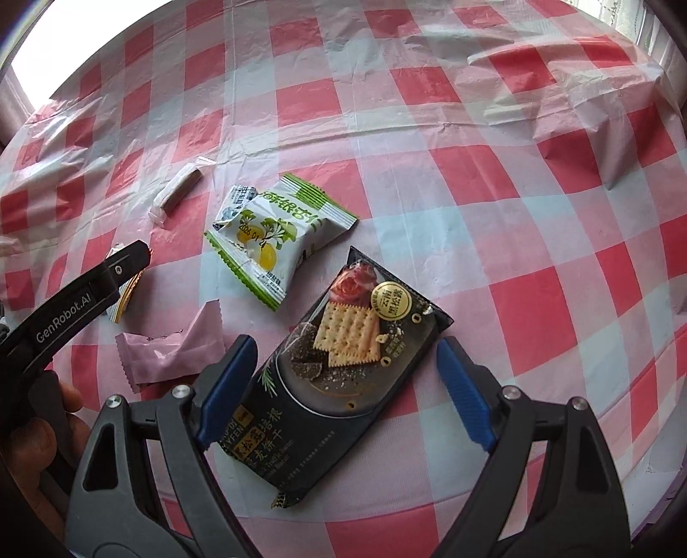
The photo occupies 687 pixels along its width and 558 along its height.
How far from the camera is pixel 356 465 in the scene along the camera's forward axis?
0.102m

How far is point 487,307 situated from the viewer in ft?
0.429

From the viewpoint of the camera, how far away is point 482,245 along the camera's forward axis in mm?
146

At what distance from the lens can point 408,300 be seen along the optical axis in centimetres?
12.1

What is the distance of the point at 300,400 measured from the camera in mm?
105

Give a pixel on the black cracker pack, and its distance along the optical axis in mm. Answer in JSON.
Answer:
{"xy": [344, 361], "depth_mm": 111}

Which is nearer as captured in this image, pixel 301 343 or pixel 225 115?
pixel 301 343

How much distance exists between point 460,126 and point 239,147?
188 mm

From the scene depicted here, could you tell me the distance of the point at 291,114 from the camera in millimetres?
202

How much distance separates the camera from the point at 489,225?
151mm

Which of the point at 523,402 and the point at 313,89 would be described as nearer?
the point at 523,402

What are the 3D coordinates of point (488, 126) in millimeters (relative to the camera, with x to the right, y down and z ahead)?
(125, -125, 187)

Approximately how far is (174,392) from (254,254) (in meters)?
0.082

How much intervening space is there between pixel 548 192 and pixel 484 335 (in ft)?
0.444

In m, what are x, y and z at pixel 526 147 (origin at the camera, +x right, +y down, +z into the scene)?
(0.159, -0.107, 0.178)

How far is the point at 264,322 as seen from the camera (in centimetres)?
13.5

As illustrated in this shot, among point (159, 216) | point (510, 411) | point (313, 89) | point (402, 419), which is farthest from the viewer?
point (313, 89)
